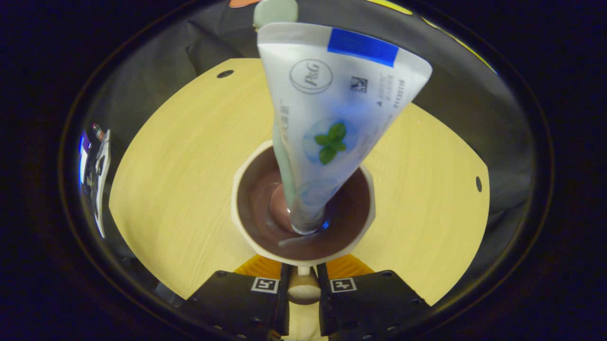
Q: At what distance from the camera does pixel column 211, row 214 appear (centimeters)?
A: ~16.3 centimeters.
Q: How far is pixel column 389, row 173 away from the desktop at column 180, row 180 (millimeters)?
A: ~330 millimeters.
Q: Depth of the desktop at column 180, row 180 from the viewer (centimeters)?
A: ~17.6 centimeters.
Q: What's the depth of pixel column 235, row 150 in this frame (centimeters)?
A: ~20.2 centimeters.
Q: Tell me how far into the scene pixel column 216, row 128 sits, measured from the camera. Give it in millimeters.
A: ~218 millimeters.
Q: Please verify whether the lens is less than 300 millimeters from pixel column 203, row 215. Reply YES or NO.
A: YES.
